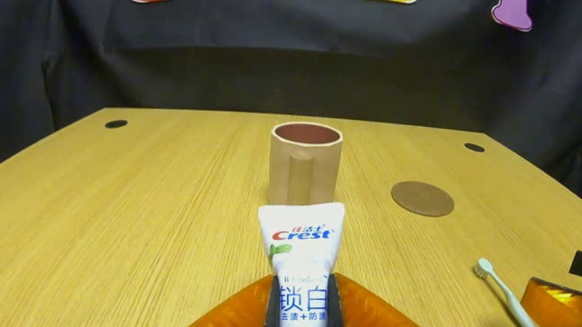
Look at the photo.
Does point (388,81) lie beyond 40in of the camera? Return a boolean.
False
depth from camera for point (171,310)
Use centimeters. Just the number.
19
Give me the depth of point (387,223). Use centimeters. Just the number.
31
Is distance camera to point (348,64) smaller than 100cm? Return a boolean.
True
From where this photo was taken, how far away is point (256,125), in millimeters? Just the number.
578
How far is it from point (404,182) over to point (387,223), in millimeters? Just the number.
110
